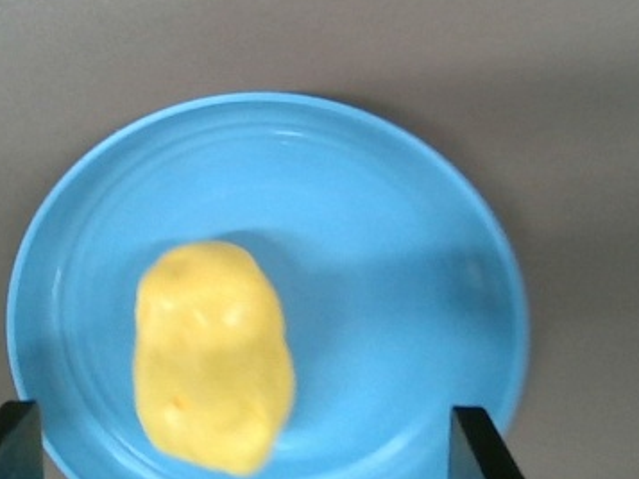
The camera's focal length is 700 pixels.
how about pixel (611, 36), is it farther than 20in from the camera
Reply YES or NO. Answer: NO
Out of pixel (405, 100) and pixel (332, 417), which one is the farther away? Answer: Pixel (332, 417)
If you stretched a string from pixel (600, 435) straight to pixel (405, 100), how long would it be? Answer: Roughly 7in
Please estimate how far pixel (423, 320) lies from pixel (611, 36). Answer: Roughly 5in
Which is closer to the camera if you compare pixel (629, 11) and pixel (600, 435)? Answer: Pixel (629, 11)
